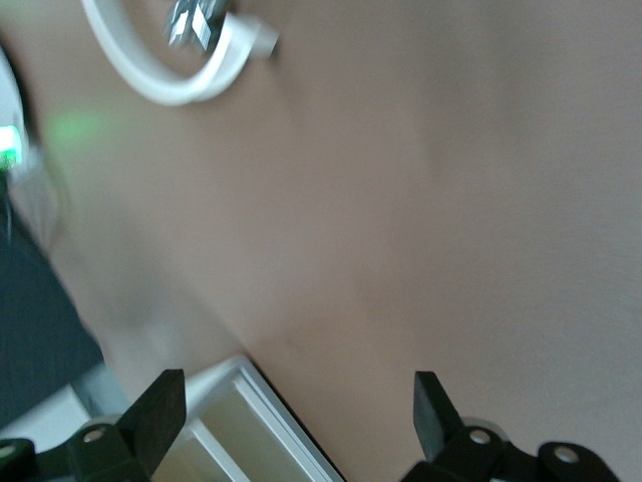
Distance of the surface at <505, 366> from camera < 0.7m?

yes

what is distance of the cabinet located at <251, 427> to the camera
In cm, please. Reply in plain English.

The range from the camera to the cabinet located at <251, 427> is 44.5cm.

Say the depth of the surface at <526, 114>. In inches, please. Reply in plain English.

The depth of the surface at <526, 114> is 7.7in.

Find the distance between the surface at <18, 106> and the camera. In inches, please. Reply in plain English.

Measured from the camera, the surface at <18, 106> is 17.6in away.

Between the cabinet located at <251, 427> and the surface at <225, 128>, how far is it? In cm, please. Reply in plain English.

The distance separating the surface at <225, 128> and the cabinet located at <251, 427> is roughly 33.2cm.

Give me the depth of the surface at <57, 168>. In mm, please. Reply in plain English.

In this image, the depth of the surface at <57, 168> is roughly 489mm.

